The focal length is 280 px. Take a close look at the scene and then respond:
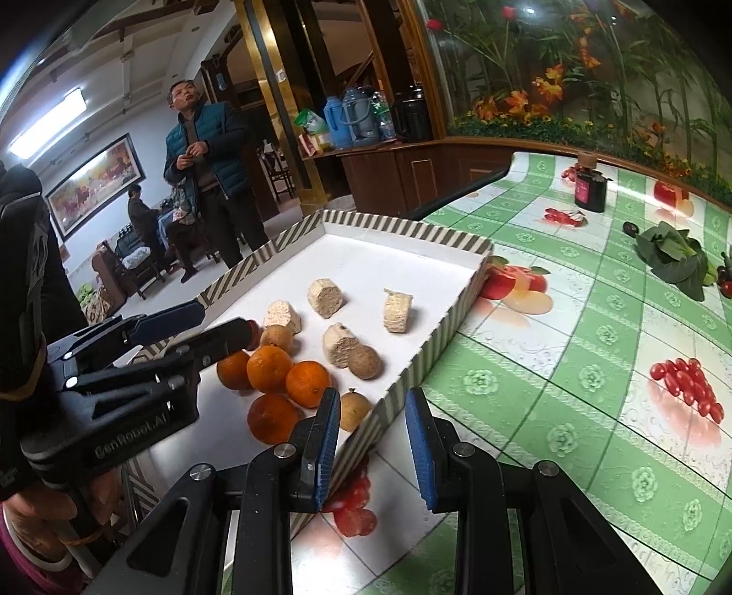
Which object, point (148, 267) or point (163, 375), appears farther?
point (148, 267)

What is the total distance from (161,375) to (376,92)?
5.861 feet

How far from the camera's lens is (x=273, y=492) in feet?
0.196

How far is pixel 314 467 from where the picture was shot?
0.072 metres

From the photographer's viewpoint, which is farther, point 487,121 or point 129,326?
point 487,121

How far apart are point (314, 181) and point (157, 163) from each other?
3404 millimetres

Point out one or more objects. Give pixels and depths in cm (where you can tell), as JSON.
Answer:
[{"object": "dark jar", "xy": [590, 192], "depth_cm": 29.1}, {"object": "green chequered tablecloth", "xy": [572, 366], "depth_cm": 15.6}, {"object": "blue jacket", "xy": [206, 151]}]

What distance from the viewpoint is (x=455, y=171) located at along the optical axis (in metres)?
1.197

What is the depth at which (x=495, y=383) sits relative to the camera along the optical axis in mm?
168

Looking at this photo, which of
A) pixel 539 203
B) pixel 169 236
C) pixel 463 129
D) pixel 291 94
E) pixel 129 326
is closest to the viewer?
pixel 129 326

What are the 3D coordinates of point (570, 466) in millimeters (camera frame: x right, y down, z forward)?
(111, 78, 112)

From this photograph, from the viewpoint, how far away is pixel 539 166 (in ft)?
1.384

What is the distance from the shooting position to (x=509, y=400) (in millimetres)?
155

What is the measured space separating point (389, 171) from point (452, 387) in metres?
1.397

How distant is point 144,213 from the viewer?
2.261m

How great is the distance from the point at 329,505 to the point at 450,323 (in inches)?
5.42

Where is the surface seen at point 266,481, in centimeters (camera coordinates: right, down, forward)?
(-2.7, 4.1, 6.3)

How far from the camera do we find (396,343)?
20.8 cm
